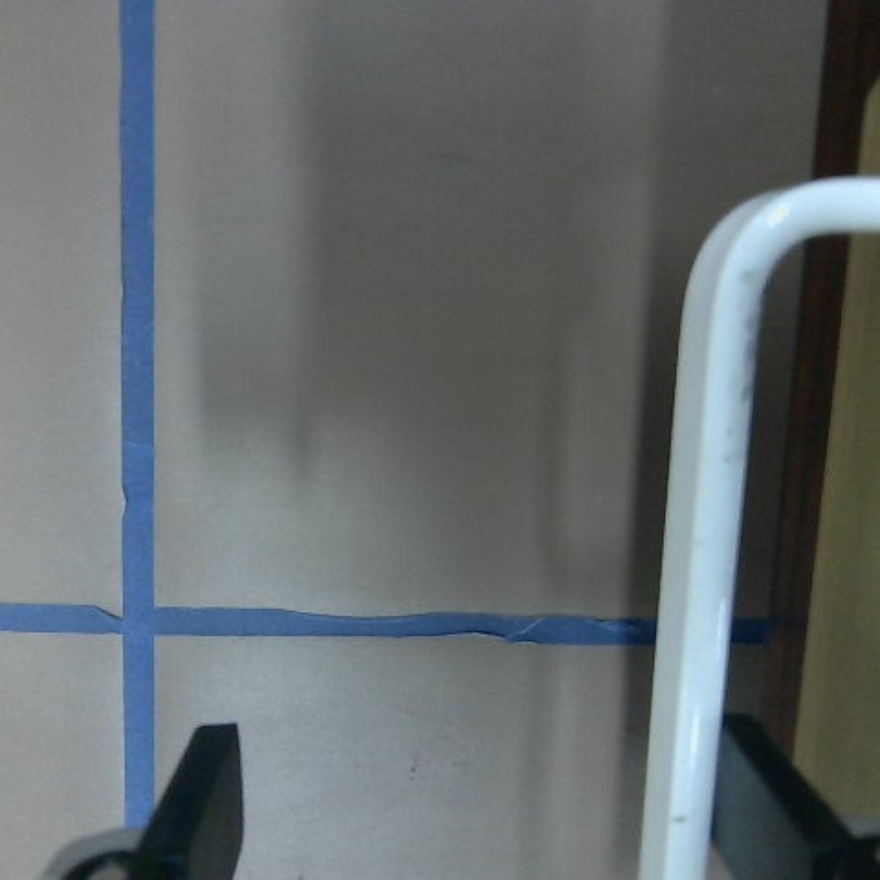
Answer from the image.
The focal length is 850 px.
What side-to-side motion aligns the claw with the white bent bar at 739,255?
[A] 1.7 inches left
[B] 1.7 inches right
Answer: [B]
